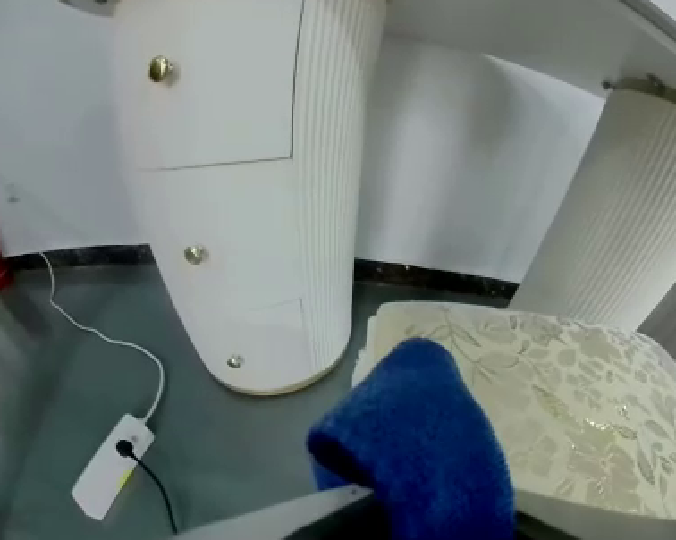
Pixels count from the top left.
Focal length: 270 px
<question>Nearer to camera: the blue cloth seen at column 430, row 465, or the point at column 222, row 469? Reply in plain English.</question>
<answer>Looking at the blue cloth seen at column 430, row 465 and the point at column 222, row 469, what sits nearer the lens is the blue cloth seen at column 430, row 465.</answer>
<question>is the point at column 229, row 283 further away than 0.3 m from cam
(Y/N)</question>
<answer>Y</answer>
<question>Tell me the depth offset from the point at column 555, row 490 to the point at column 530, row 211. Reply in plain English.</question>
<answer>The depth of the point at column 530, row 211 minus the depth of the point at column 555, row 490 comes out to 0.669 m.</answer>
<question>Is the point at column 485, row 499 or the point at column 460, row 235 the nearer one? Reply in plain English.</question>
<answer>From the camera's viewpoint, the closer of the point at column 485, row 499 and the point at column 460, row 235 is the point at column 485, row 499.</answer>
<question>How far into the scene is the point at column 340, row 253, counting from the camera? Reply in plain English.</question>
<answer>The estimated depth of the point at column 340, row 253 from the camera is 0.508 m.</answer>
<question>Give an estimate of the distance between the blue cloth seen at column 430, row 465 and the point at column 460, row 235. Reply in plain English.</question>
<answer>Measured in 3D, the distance from the blue cloth seen at column 430, row 465 to the point at column 460, row 235 is 0.864 m.</answer>
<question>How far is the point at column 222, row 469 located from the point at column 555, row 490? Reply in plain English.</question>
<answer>Going straight from the point at column 222, row 469 to the point at column 555, row 490 covers 0.589 m.</answer>
